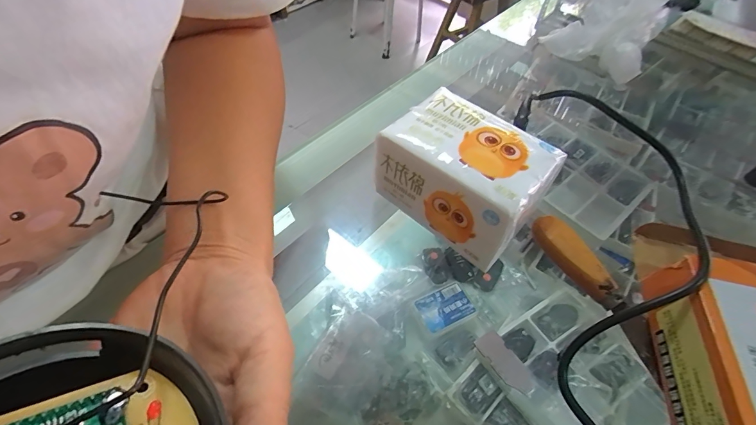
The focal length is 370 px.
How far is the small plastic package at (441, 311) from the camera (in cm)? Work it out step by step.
Edge pixels: (420, 320), (466, 295)
Real size ≈ 8.0 cm
Size in pixels = √((466 − 420)² + (320 − 295)²) = 52 px
Distance = focal length × real size / size in pixels = 370 × 8.0 / 52 = 56.9 cm
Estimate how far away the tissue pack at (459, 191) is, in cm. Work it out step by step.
Edge pixels: (390, 123), (525, 222)
Real size ≈ 13.1 cm
Size in pixels = √((525 − 390)² + (222 − 123)²) = 167 px
Distance = focal length × real size / size in pixels = 370 × 13.1 / 167 = 29.0 cm
